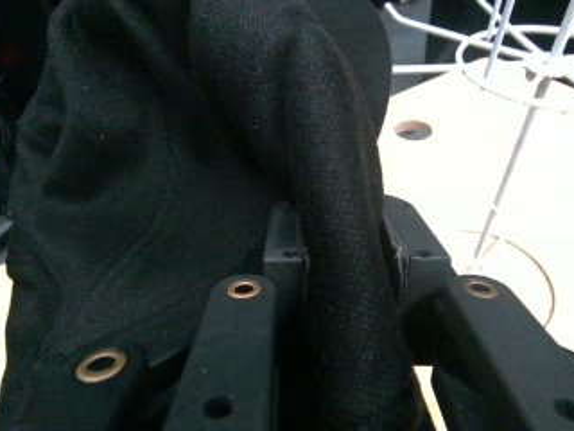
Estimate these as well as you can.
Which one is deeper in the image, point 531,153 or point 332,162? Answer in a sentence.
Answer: Out of point 332,162 and point 531,153, the one further from the camera is point 531,153.
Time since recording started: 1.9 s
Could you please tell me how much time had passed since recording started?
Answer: 1.9 seconds had passed since recording started.
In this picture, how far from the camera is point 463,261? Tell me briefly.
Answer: Point 463,261 lies at roughly 0.368 m from the camera.
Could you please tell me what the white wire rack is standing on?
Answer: A pale, light-coloured surface
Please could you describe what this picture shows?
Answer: A black gripper with brass-coloured rings holds a fold of dark fabric, with a white wire stand on a pale surface behind it.
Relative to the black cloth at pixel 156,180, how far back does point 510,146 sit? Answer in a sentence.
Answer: The depth offset of point 510,146 relative to the black cloth at pixel 156,180 is 0.317 m.
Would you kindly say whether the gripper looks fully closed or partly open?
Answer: Partly open, with fabric between its jaws
